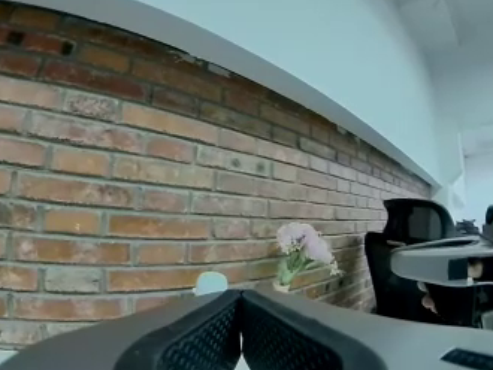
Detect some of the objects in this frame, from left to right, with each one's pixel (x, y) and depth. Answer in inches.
1. pink flower bouquet: [302, 248]; 21.1 in
2. black office chair: [411, 221]; 26.6 in

